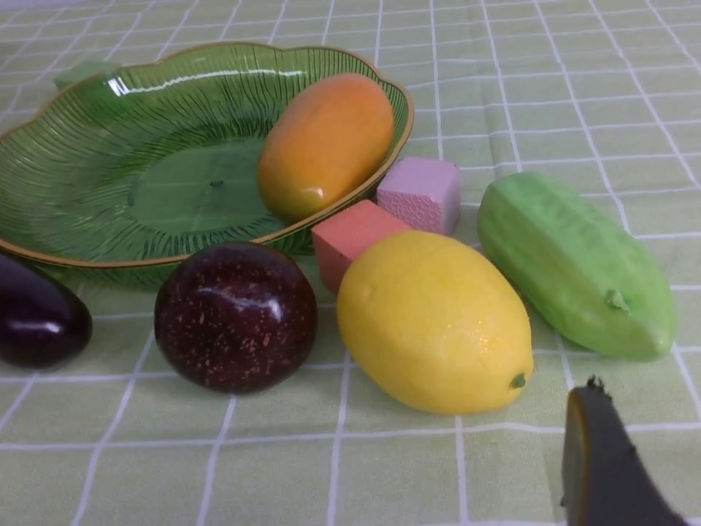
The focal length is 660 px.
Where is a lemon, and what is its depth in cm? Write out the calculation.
Location: (436, 321)
Edges: (362, 252), (512, 402)
Size in pixels = √((512 − 362)² + (402 − 252)²) = 212 px
Real size ≈ 8.8 cm
Depth = focal length × real size / size in pixels = 660 × 8.8 / 212 = 27.4 cm
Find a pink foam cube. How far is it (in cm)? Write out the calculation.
Location: (421, 193)
Edges: (380, 183), (460, 201)
Size in pixels = √((460 − 380)² + (201 − 183)²) = 82 px
Real size ≈ 4.7 cm
Depth = focal length × real size / size in pixels = 660 × 4.7 / 82 = 37.8 cm
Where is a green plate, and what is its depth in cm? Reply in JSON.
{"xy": [69, 183], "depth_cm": 41.5}
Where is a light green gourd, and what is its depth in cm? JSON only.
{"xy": [573, 264], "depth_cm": 28.9}
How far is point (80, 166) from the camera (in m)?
0.427
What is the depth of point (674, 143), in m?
0.436
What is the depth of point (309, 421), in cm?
28.5
